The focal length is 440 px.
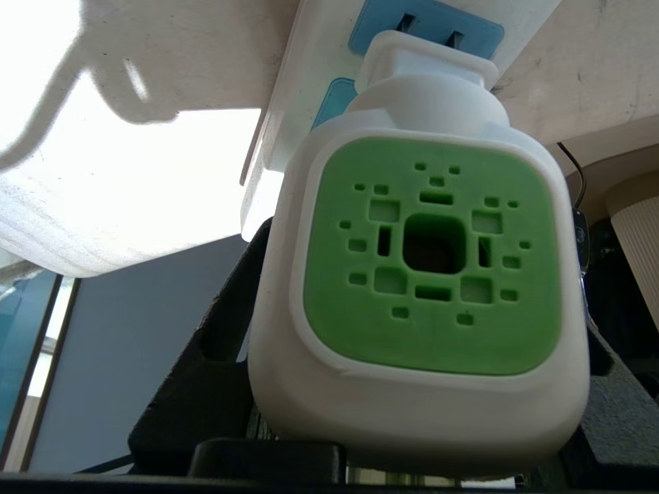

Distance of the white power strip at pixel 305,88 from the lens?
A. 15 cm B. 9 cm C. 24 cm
A
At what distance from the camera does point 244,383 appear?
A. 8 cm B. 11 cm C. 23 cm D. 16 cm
A
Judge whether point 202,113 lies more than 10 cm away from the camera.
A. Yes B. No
A
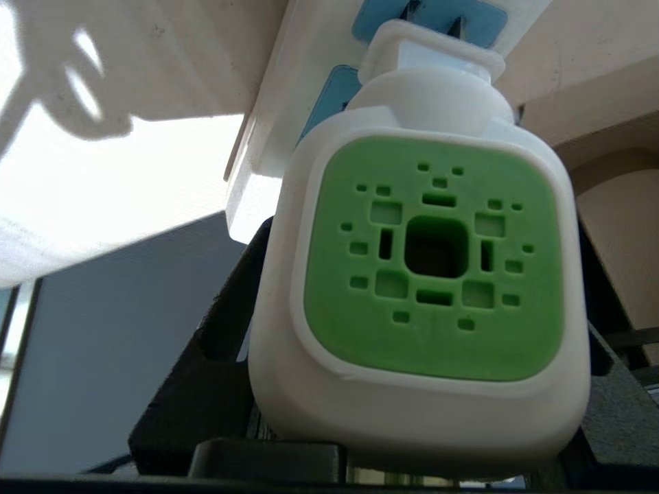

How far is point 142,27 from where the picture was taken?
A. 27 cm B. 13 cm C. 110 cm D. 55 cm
B
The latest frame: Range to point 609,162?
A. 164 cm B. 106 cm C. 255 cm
B
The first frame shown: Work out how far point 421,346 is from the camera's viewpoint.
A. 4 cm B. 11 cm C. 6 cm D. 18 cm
C
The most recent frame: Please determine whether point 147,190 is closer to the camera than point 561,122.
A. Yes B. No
A
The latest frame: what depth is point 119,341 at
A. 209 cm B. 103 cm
B
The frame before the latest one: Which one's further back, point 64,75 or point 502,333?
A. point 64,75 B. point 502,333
A
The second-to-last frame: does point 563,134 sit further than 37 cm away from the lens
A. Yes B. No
B
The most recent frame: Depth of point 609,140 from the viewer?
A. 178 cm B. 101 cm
B
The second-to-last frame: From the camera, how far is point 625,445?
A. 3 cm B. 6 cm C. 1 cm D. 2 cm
B
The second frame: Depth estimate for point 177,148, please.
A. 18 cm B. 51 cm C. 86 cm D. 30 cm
A
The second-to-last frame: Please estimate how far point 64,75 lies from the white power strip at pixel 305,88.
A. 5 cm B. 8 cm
B
